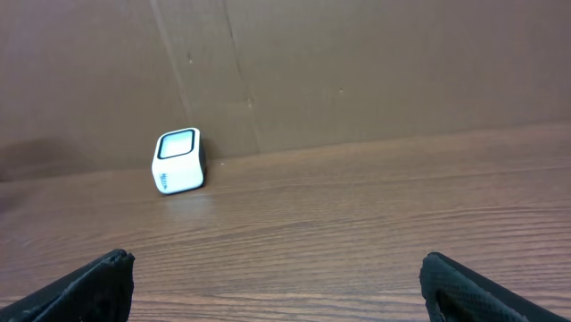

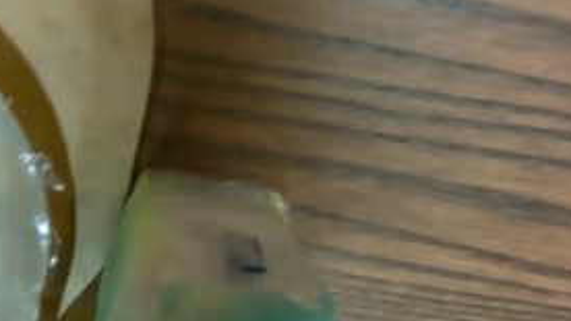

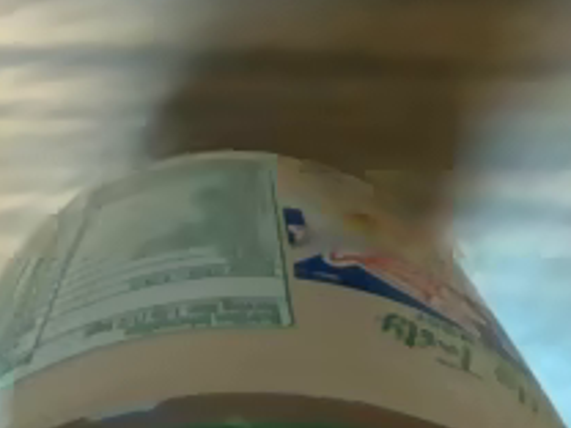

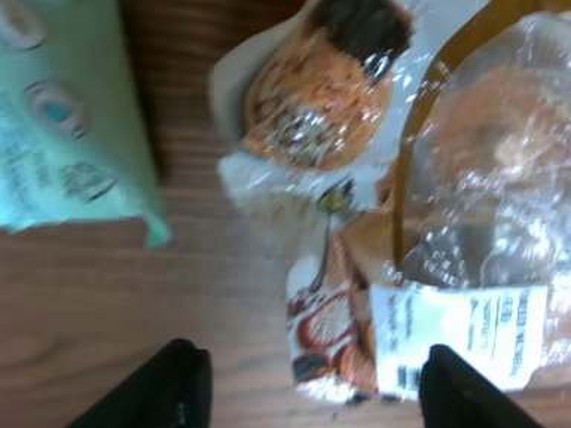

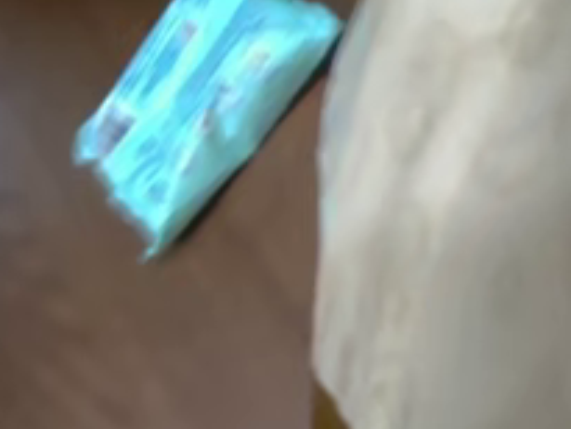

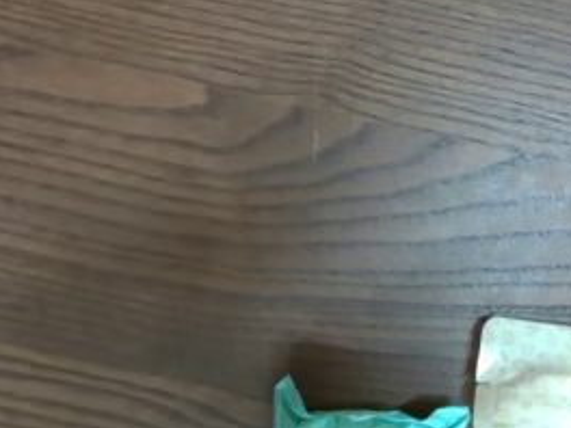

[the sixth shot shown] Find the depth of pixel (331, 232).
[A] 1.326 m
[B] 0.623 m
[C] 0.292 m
[C]
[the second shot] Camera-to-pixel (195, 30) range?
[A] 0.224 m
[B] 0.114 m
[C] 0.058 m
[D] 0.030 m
[B]
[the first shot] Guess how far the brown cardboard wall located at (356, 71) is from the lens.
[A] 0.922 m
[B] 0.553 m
[B]
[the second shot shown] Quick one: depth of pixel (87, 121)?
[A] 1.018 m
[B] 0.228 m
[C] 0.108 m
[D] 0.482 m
[C]
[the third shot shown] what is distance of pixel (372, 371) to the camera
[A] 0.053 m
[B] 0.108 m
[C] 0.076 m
[C]
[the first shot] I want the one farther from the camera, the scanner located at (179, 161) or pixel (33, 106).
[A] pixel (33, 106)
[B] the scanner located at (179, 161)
[A]
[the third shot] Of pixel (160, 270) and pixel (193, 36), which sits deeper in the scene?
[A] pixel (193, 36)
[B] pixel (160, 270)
[A]
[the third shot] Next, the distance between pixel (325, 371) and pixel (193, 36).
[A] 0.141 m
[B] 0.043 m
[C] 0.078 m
[C]
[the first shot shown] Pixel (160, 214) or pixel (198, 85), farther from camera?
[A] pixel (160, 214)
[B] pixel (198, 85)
[B]
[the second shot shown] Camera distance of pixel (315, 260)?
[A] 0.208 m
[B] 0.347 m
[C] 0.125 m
[C]
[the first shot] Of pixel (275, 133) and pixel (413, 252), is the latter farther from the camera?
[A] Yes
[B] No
[B]
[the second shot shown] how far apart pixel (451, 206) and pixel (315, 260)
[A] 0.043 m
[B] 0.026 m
[B]
